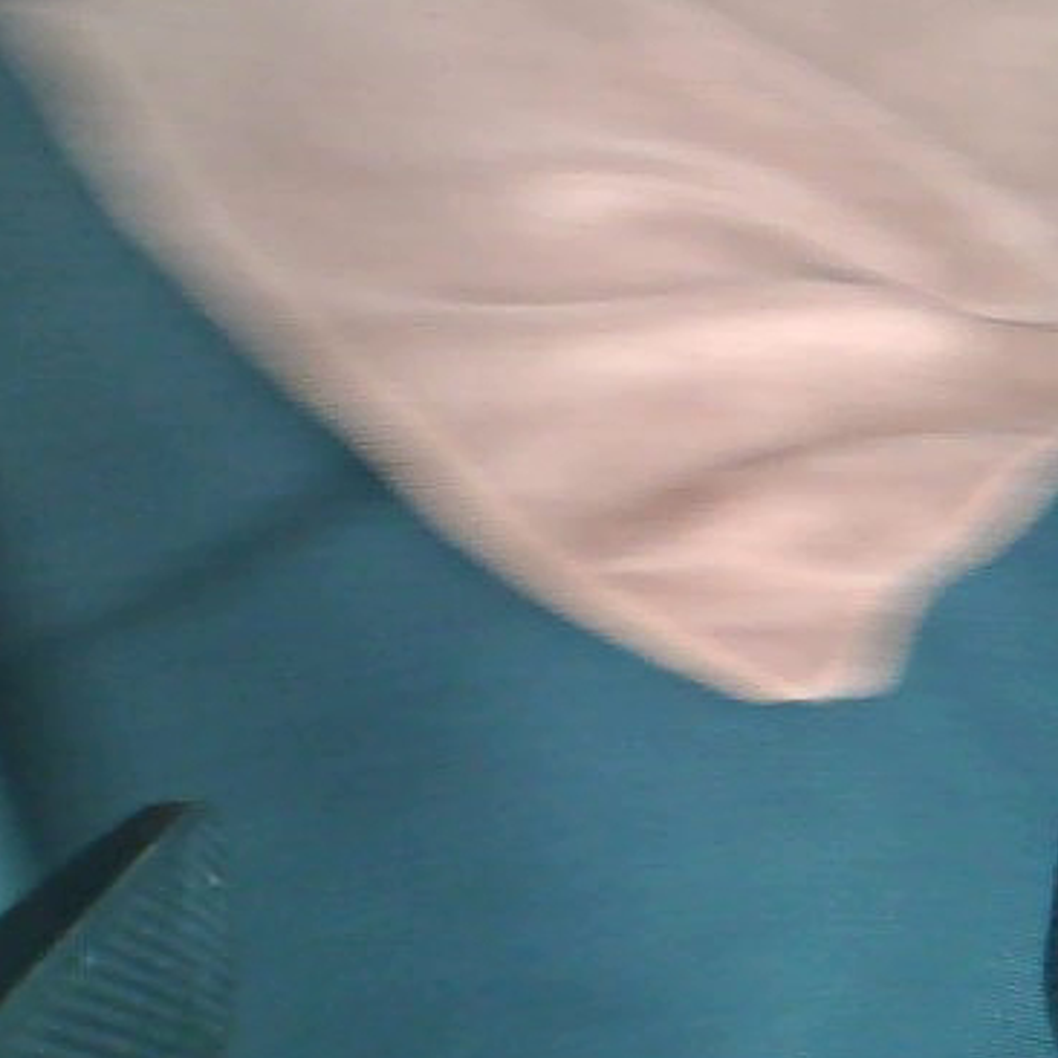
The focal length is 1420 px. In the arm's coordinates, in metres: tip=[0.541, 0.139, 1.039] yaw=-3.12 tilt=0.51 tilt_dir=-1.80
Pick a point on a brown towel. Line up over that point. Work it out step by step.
Brown towel: pixel (724, 241)
Going straight down, the gripper lands at: (475, 755)
Error right in the picture ≈ 0.074 m
Error up in the picture ≈ 0.161 m
Picture right, in the arm's axes = (cos(yaw), sin(yaw)) = (cos(-3.12), sin(-3.12)) = (-1.000, -0.022)
Picture up, in the arm's axes = (-sin(yaw), cos(yaw)) = (0.022, -1.000)
Move = error right × picture right + error up × picture up = 0.074 × (-1.000, -0.022) + 0.161 × (0.022, -1.000) = (-0.070, -0.163) m
Target = tip + move = (0.541, 0.139) + (-0.070, -0.163) = (0.471, -0.024) m
Distance to move = √((-0.070)² + (-0.163)²) = 0.177 m
Lined up before moving (within 0.02 m)? 0.177 ≥ 0.02, so no
